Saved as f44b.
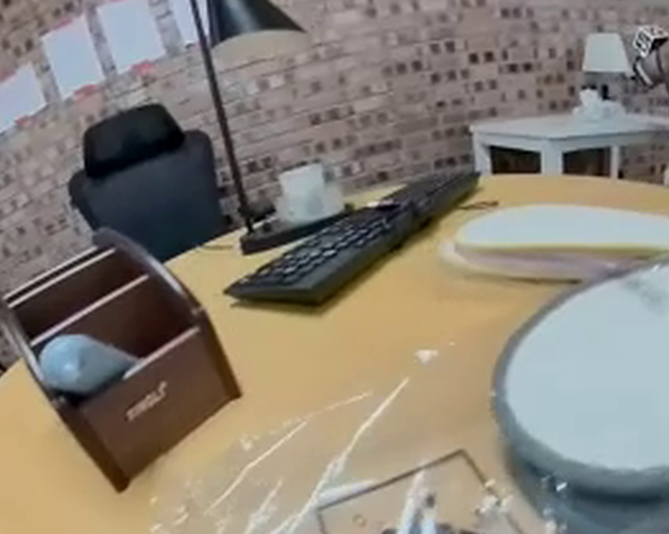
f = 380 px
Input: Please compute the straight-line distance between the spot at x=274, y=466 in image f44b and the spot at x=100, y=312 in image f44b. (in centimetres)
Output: 14.6
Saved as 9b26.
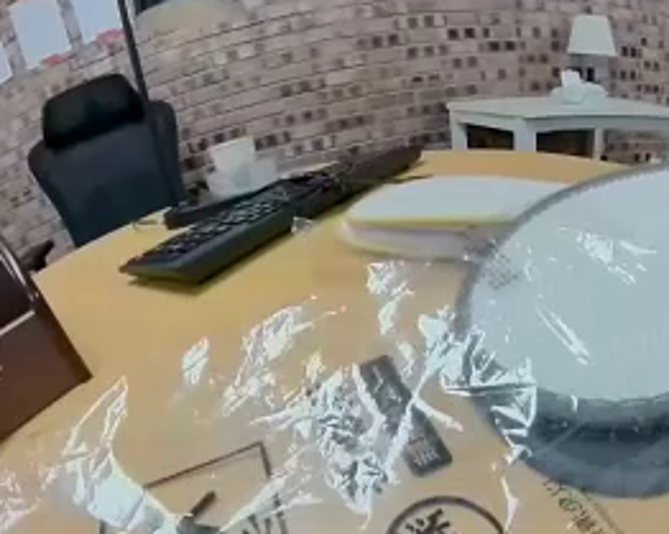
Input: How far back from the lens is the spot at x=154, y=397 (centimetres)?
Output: 18.7
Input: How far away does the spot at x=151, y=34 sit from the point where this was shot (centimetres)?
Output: 140.3
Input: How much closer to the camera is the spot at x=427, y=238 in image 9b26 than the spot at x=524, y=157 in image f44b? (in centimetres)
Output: 147.2
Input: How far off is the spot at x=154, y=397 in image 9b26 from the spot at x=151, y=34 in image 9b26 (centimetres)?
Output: 169.6
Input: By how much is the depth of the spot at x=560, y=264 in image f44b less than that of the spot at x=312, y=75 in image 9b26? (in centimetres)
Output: 128.9
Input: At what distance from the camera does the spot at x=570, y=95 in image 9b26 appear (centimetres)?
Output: 132.2
